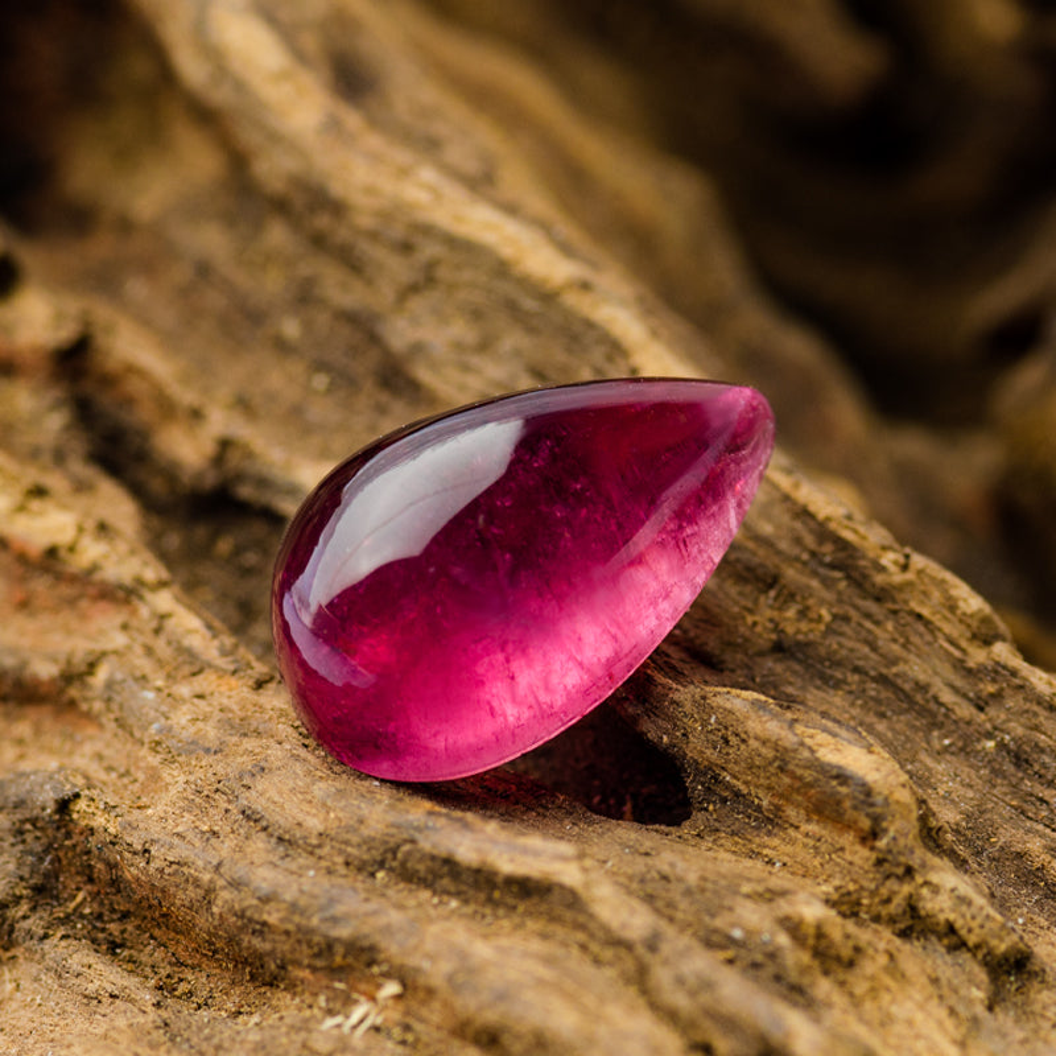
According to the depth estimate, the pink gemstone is 4.3 centimeters from the camera.
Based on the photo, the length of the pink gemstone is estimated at 1.5 centimeters.
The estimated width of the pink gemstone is 0.9 centimeters.
